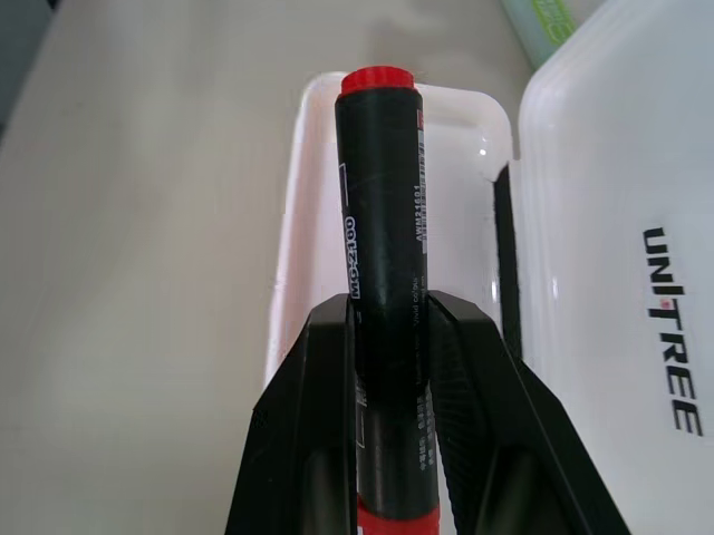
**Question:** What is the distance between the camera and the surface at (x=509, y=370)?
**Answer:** 68 mm

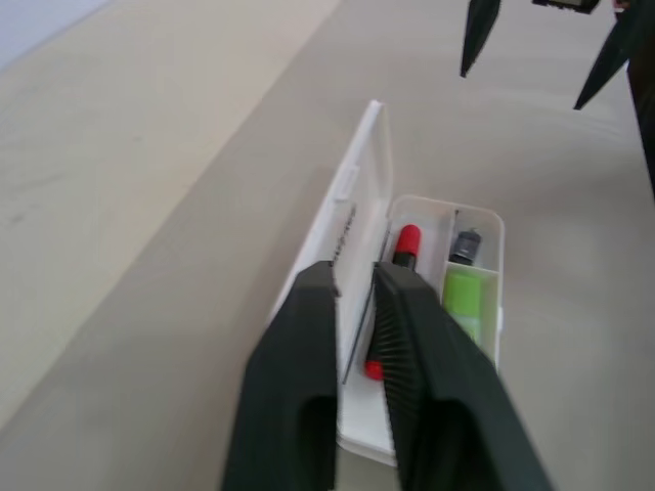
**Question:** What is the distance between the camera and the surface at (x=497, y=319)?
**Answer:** 247 mm

